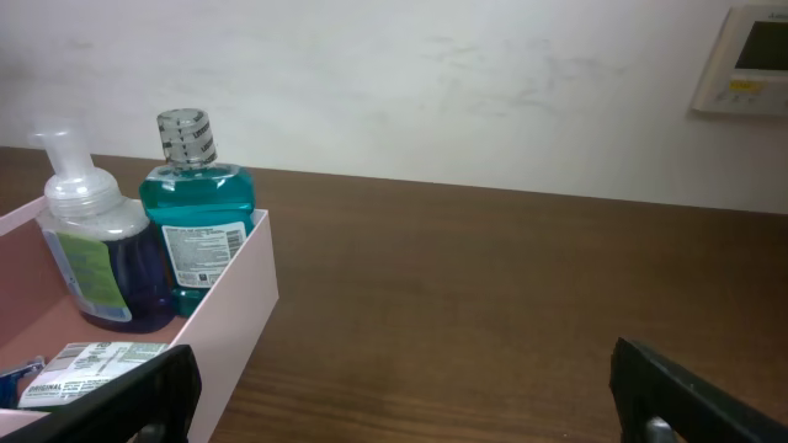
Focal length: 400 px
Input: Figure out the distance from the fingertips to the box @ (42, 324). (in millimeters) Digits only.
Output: 377
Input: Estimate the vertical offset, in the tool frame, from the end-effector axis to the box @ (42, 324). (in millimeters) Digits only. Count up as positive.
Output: -145
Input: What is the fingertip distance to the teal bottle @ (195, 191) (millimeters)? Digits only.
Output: 236
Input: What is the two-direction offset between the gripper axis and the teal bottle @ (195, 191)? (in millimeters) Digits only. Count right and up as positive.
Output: [-138, -26]
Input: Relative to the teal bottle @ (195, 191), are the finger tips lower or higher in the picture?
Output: lower
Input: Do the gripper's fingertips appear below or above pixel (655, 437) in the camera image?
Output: above
